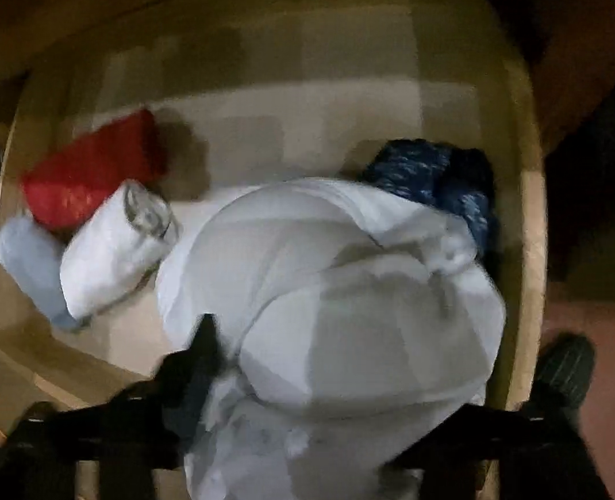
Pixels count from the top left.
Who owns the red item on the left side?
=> I can't tell who owns it from a photo.
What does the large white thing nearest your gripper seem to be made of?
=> It seems to be made of soft fabric.
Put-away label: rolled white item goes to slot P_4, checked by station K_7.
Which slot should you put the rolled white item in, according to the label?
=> Slot P_4.
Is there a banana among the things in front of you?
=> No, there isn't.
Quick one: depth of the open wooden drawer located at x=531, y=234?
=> 4.6 inches.
